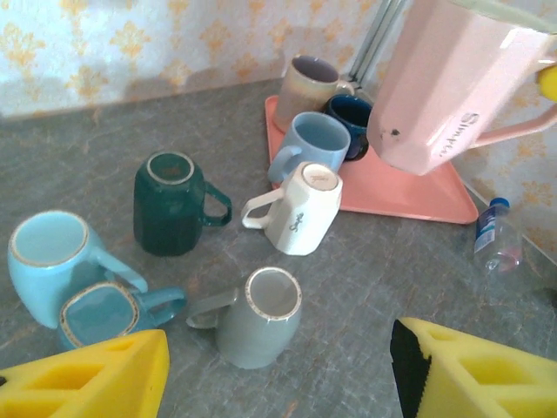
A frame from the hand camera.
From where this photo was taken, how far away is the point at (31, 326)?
Depth: 33.0 centimetres.
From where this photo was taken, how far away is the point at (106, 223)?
Depth: 42.0 centimetres.
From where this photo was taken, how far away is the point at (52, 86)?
Depth: 49.1 centimetres.
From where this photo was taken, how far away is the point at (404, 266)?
Depth: 50.2 centimetres.
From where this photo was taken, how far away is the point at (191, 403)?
Depth: 32.6 centimetres.
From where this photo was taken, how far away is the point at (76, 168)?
Depth: 45.8 centimetres.
